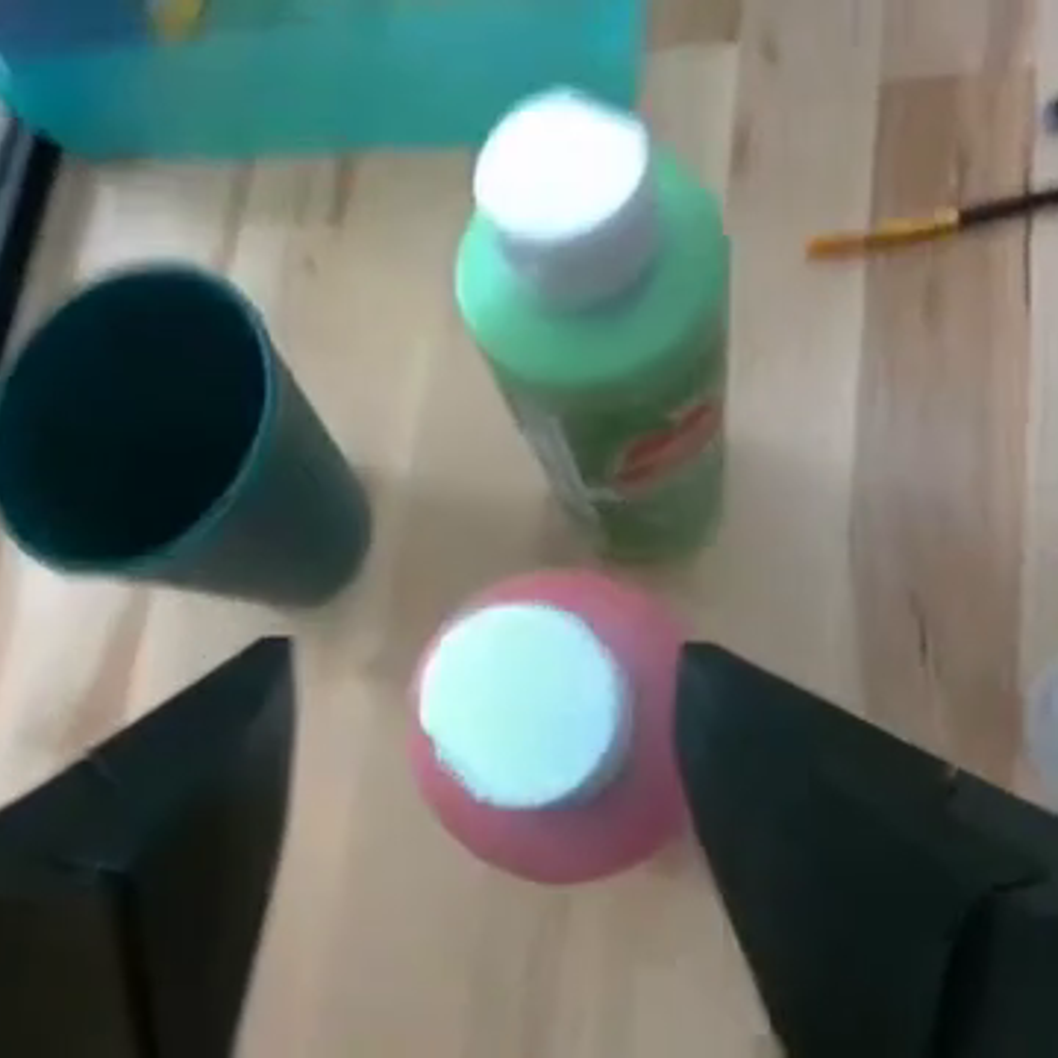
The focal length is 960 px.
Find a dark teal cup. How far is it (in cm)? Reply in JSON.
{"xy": [174, 480], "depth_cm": 30.0}
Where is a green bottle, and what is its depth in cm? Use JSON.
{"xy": [592, 248], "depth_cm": 14.8}
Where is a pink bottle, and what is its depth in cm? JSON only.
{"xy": [542, 730], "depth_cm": 12.5}
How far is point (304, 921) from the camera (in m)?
0.292
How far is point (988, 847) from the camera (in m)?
0.063
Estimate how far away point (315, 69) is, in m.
0.320
